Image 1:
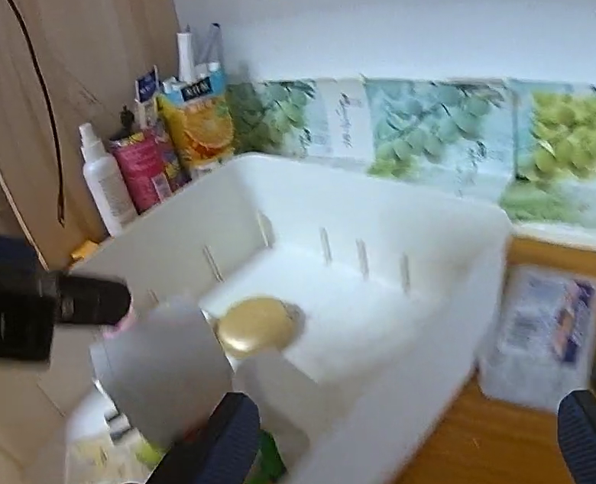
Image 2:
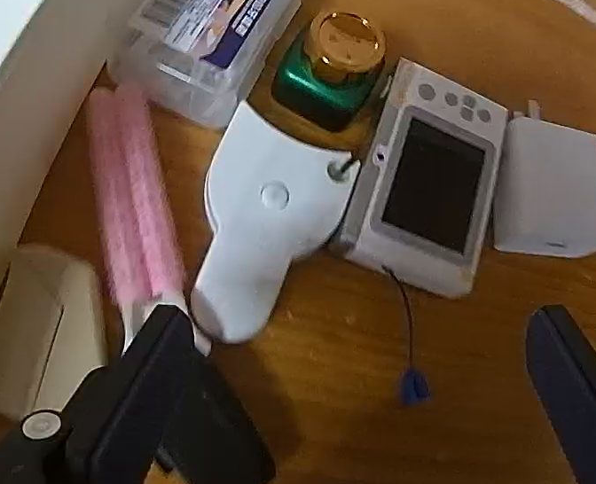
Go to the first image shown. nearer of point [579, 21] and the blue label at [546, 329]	The blue label at [546, 329].
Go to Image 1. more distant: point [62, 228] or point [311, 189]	Point [62, 228].
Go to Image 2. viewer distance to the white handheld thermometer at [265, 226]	19.8 centimeters.
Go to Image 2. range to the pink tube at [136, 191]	18.7 centimeters.
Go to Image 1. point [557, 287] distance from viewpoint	25.3 centimeters.
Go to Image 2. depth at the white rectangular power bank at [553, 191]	21.7 centimeters.
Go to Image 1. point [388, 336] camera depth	30.2 centimeters.
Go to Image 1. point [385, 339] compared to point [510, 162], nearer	Point [385, 339].
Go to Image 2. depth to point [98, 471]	7.3 centimeters.
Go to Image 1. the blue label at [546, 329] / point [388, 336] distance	10.6 centimeters.
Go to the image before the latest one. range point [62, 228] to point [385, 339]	40.2 centimeters.
